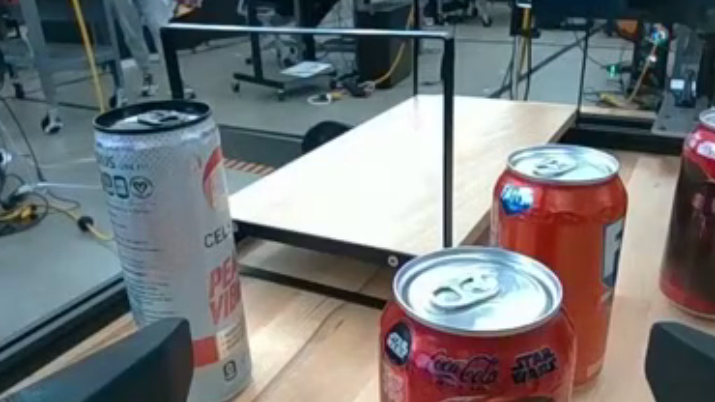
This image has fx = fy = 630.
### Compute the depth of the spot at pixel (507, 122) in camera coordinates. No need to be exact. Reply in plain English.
Relative to the camera, the spot at pixel (507, 122) sits at a depth of 66 centimetres.

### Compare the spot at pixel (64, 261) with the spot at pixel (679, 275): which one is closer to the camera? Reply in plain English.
When the spot at pixel (64, 261) and the spot at pixel (679, 275) are compared by distance to the camera, the closer is the spot at pixel (679, 275).

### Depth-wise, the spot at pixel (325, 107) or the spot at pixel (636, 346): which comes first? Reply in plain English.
Between the spot at pixel (325, 107) and the spot at pixel (636, 346), the one closer to the camera is the spot at pixel (636, 346).

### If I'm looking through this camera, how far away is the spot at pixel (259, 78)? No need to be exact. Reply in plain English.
The spot at pixel (259, 78) is at a depth of 465 centimetres.

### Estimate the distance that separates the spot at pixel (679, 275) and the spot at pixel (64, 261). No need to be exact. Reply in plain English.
The spot at pixel (64, 261) lies at a distance from the spot at pixel (679, 275) of about 240 centimetres.

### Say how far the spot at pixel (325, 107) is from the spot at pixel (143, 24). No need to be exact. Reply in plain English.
Taking depth into account, the spot at pixel (325, 107) and the spot at pixel (143, 24) are 166 centimetres apart.

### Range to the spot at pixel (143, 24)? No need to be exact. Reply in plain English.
The depth of the spot at pixel (143, 24) is 476 centimetres.

